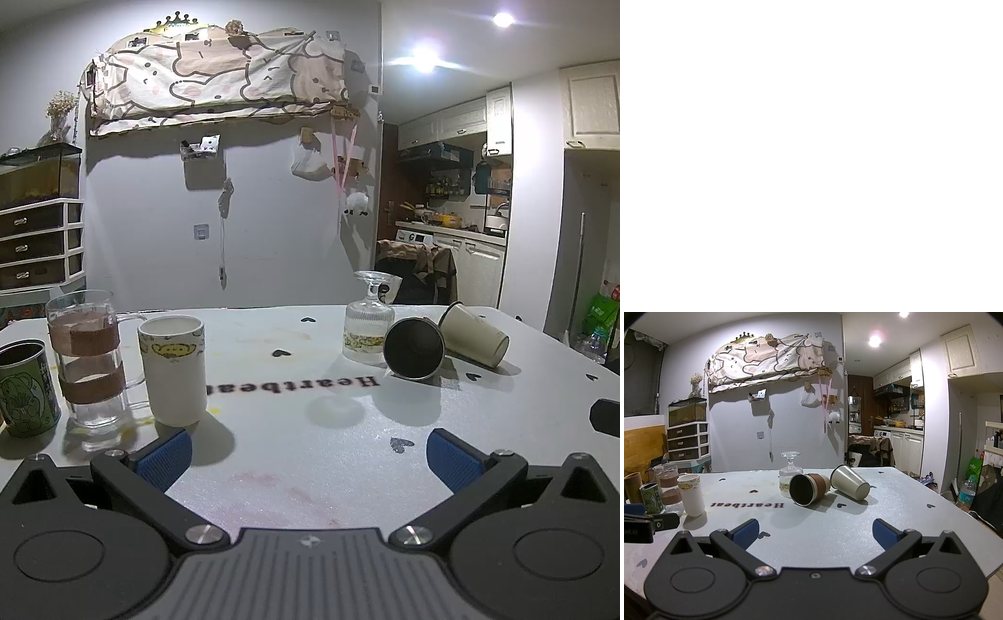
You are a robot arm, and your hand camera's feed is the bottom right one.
Question: Less than 0.61 meters from the camera: is that where the cream cup at pixel (850, 485) is?
Options: Yes | No
Answer: Yes

Question: Tell me if the brown sleeve at pixel (820, 486) is farther away than the point at (822, 437).
Options: No | Yes
Answer: No

Question: How distant is the point at (932, 487) from the cream cup at pixel (850, 485)?
Options: 0.928 meters | 0.300 meters | 0.528 meters | 1.631 meters
Answer: 1.631 meters

Question: Work out which of the point at (856, 510) and the white table at pixel (837, 532) is closer to the camera.
Options: the point at (856, 510) | the white table at pixel (837, 532)
Answer: the white table at pixel (837, 532)

Question: how far is the white table at pixel (837, 532) from the brown sleeve at pixel (820, 486) in real life
Options: 0.227 meters | 0.097 meters | 0.064 meters | 0.149 meters
Answer: 0.149 meters

